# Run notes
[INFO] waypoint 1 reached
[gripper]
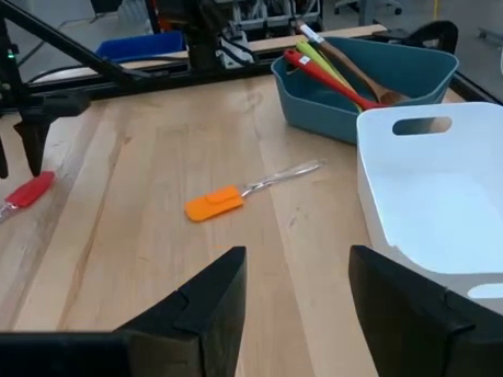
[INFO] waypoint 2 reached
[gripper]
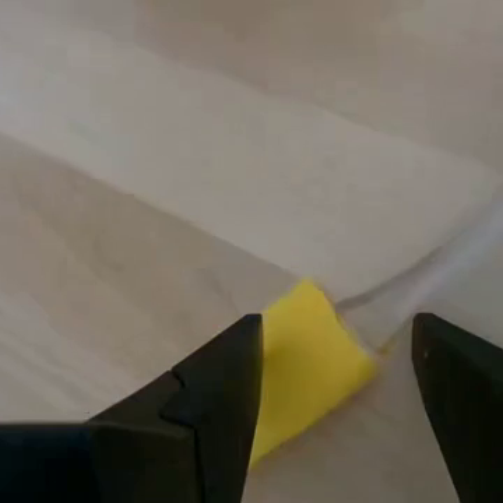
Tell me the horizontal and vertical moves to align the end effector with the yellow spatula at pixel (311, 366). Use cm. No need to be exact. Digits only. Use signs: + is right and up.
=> [-1, -1]
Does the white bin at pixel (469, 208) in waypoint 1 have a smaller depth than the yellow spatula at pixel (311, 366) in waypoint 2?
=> No.
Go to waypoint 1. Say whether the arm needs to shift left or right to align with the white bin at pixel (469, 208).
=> right
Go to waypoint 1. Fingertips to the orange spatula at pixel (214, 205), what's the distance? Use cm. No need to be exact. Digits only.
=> 27
